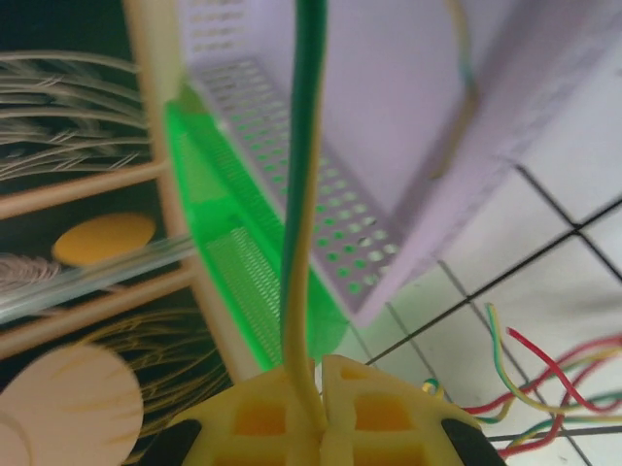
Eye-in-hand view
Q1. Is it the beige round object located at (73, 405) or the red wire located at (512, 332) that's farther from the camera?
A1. The beige round object

